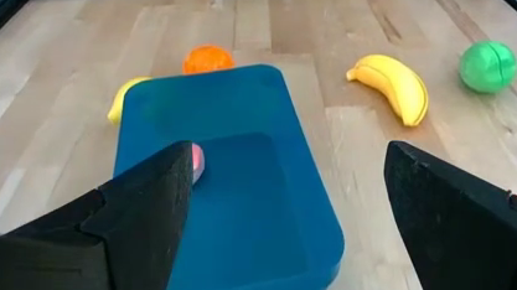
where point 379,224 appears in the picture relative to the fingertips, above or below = below
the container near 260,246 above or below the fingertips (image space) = below
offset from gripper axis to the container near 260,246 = left 0.007 m, then down 0.140 m
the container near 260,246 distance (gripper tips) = 0.188 m
